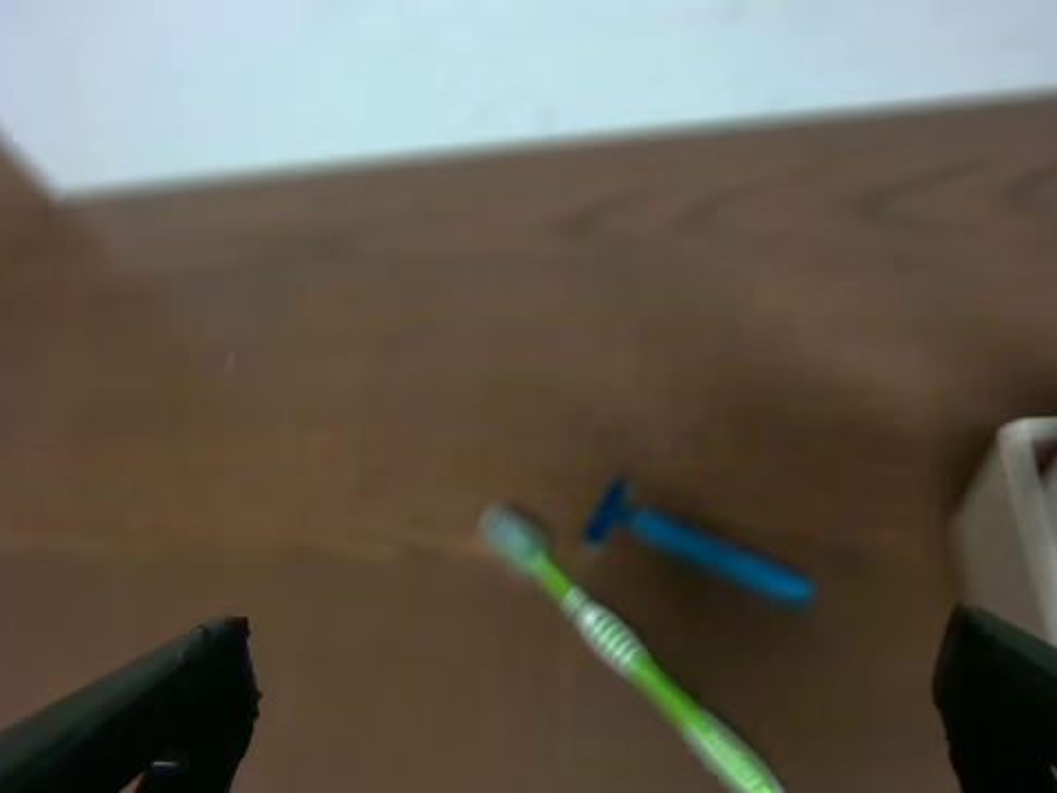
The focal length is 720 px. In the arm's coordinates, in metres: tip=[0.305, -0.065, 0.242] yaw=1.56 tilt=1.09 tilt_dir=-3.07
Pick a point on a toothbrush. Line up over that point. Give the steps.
Toothbrush: pixel (511, 531)
Where the gripper would land: below the picture
Error right in the picture ≈ -0.076 m
Error up in the picture ≈ 0.137 m
Picture right, in the arm's axes = (cos(yaw), sin(yaw)) = (cos(1.56), sin(1.56)) = (0.011, 1.000)
Picture up, in the arm's axes = (-sin(yaw), cos(yaw)) = (-1.000, 0.011)
Move = error right × picture right + error up × picture up = -0.076 × (0.011, 1.000) + 0.137 × (-1.000, 0.011) = (-0.138, -0.074) m
Target = tip + move = (0.305, -0.065) + (-0.138, -0.074) = (0.167, -0.139) m
Distance to move = √((-0.138)² + (-0.074)²) = 0.157 m
Lined up already (within 0.02 m)? 0.157 ≥ 0.02, so no
